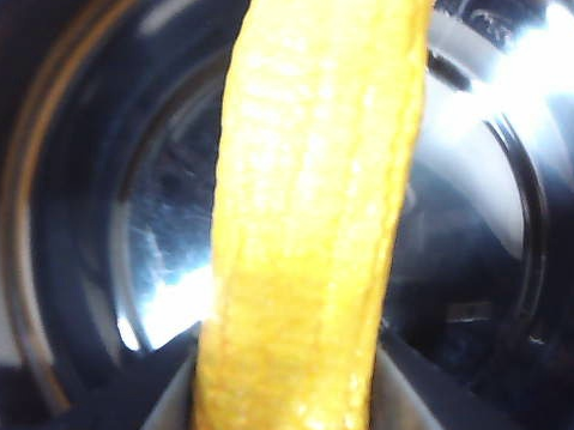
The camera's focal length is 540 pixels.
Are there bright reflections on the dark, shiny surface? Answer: Yes, bright reflections show on the shiny surface.
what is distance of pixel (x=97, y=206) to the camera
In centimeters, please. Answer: 18 centimetres
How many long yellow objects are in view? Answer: One
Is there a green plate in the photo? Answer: No, there is no green plate in view.
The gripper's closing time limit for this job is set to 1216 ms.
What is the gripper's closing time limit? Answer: 1216 ms
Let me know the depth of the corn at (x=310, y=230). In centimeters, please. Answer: 9 centimetres
